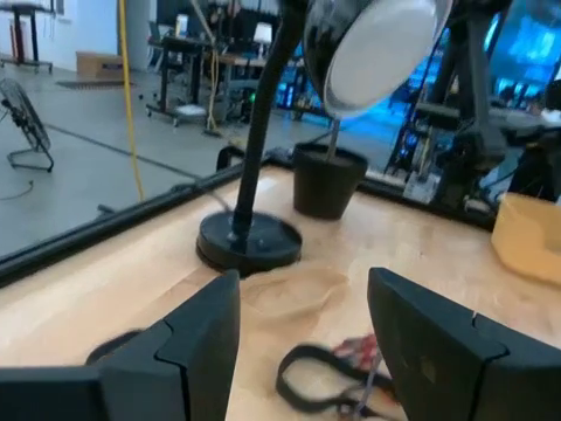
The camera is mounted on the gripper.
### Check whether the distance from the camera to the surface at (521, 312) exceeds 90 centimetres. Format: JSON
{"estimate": false}

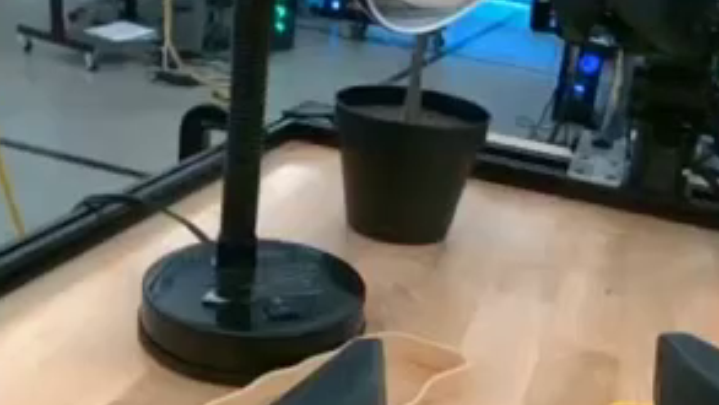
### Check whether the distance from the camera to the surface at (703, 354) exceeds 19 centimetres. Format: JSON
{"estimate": false}

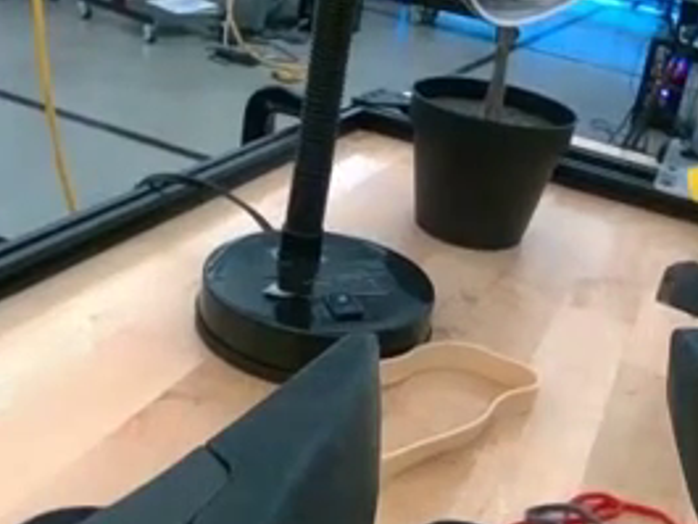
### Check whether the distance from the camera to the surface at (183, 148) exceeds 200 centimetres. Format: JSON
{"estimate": true}

